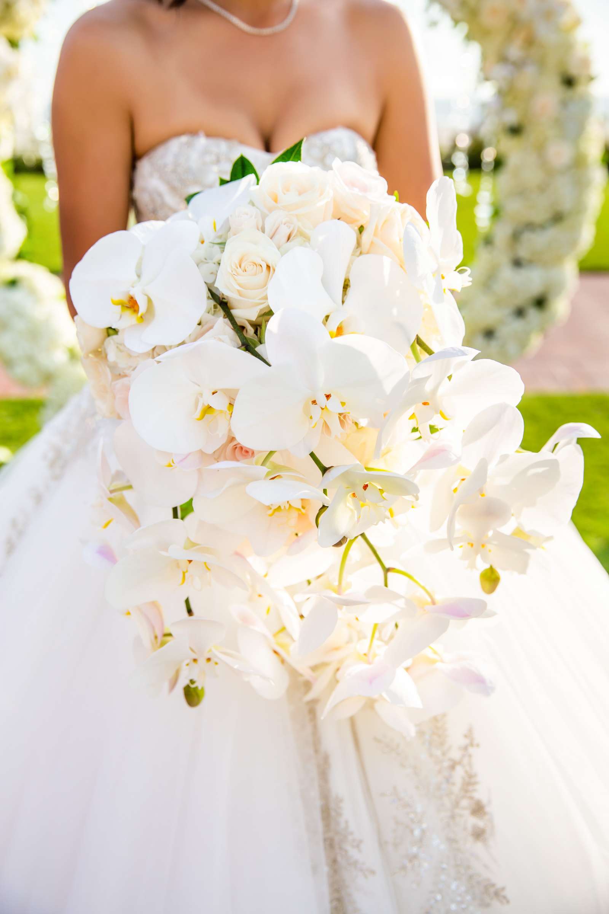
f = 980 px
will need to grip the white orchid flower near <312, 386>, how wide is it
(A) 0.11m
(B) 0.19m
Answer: (A)
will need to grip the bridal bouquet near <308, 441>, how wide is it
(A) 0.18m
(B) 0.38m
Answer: (B)
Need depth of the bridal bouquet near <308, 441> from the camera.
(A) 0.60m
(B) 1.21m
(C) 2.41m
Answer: (A)
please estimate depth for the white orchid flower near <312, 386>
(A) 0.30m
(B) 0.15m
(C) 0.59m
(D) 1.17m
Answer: (C)
